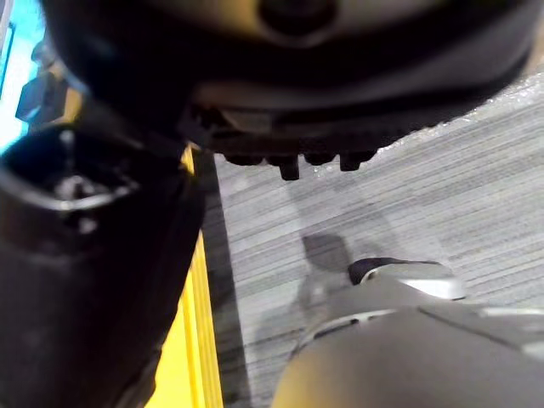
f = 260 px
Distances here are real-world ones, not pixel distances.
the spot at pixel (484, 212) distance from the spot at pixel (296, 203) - 42.9cm.
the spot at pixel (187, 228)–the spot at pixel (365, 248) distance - 61.7cm.
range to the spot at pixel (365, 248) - 62.9cm.
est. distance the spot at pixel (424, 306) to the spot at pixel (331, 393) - 7.8cm.
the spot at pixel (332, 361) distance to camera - 11.6cm.
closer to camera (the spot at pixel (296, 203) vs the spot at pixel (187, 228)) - The spot at pixel (187, 228).
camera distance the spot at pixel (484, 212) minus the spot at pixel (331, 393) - 46.5cm.
